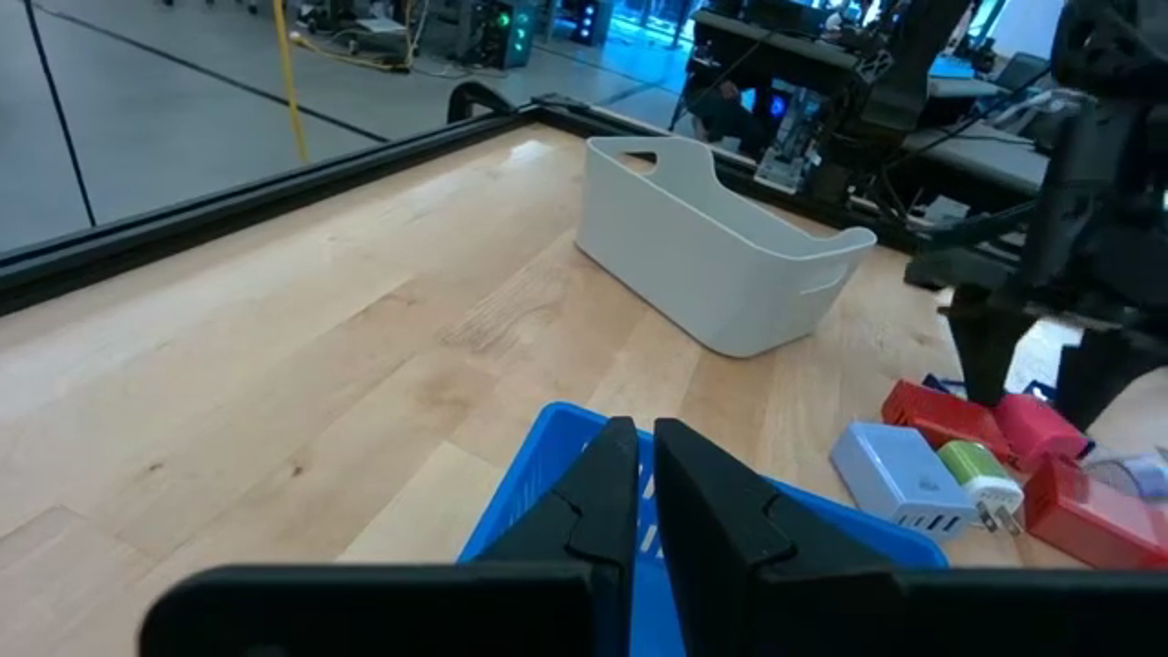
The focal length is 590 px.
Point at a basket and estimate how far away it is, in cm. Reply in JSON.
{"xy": [743, 280], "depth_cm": 37.1}
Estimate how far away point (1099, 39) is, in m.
0.343
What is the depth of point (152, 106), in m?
2.679
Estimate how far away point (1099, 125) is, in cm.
33.7
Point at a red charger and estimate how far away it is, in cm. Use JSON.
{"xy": [1041, 435], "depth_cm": 34.1}
